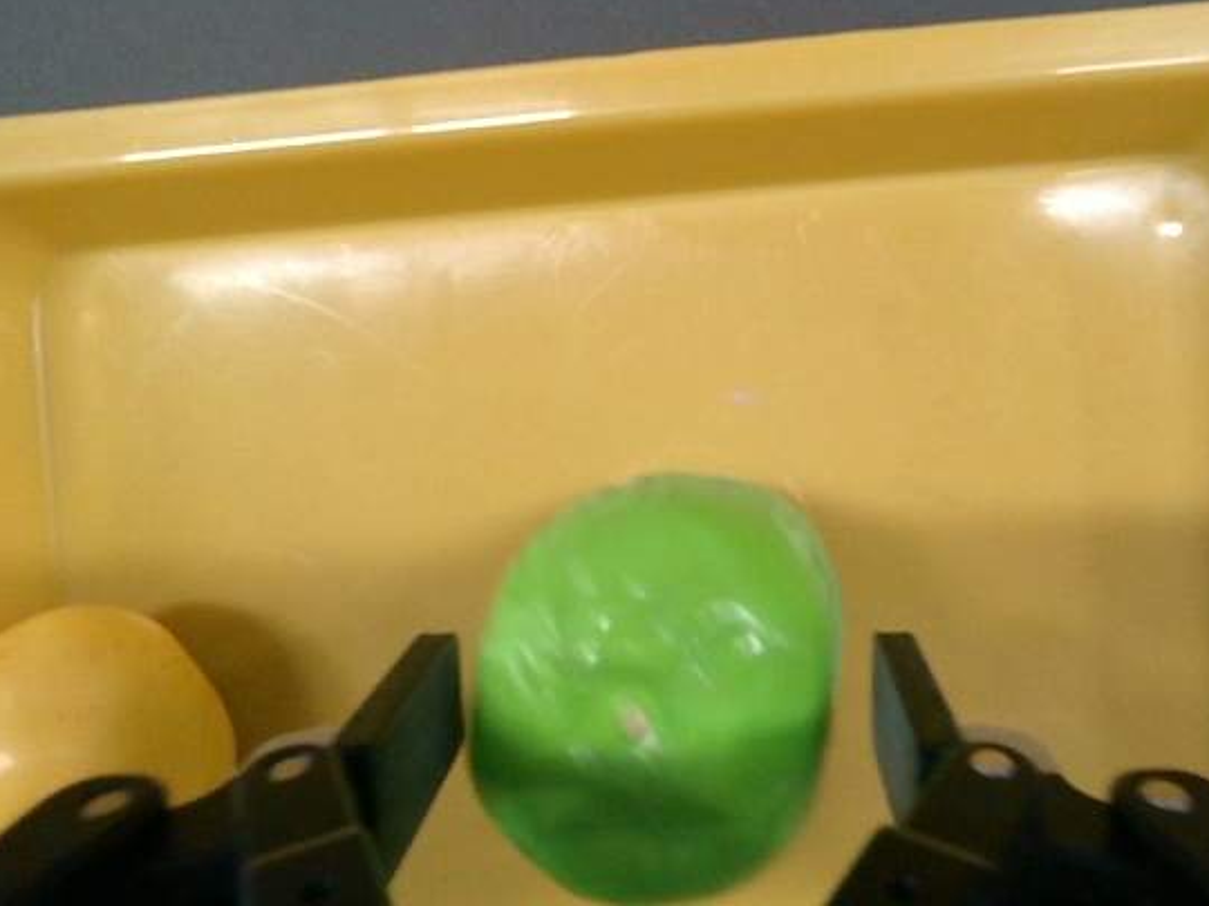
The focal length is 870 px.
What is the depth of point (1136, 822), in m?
0.097
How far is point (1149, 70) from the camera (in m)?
0.181
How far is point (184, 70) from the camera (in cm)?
21.4
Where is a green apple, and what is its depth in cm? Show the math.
Location: (654, 705)
Opposite edges: (478, 672), (832, 704)
Apparent size = √((832 − 478)² + (704 − 672)²) = 355 px
True size ≈ 5.7 cm
Distance from the camera = focal length × true size / apparent size = 870 × 5.7 / 355 = 14.0 cm
